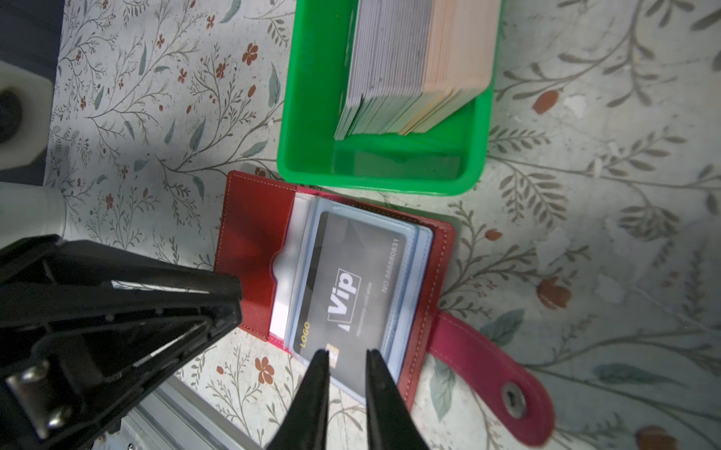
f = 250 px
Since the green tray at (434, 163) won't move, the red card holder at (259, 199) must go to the right in the image to meet it.
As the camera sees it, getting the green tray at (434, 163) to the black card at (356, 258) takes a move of 41 mm to the left, 49 mm down and 7 mm forward.
